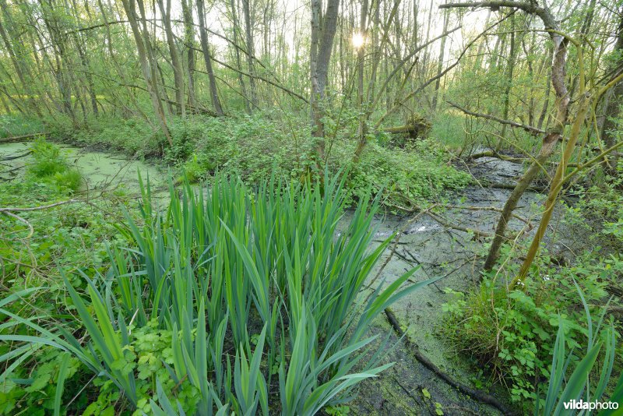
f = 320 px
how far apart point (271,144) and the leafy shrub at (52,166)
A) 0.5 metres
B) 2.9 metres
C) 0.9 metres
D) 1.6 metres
B) 2.9 metres
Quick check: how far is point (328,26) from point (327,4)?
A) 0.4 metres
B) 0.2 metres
B) 0.2 metres
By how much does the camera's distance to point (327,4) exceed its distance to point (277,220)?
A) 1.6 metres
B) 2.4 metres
A) 1.6 metres
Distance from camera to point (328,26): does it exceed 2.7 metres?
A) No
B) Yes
B) Yes
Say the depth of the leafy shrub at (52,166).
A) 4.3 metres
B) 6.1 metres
A) 4.3 metres
